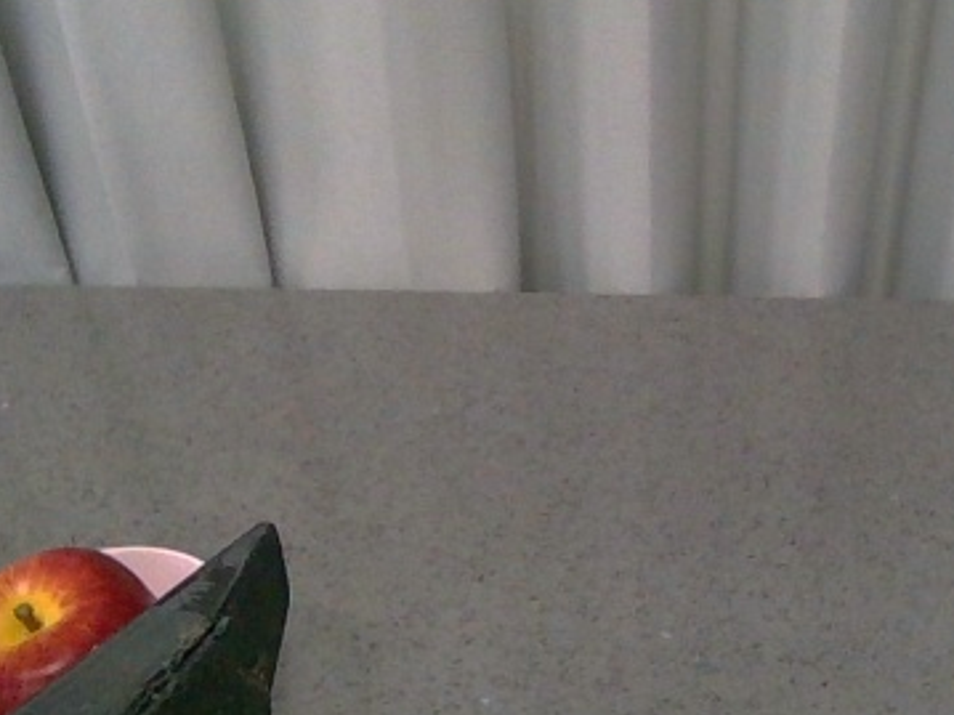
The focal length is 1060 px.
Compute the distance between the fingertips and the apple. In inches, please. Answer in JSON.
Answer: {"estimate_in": 13}
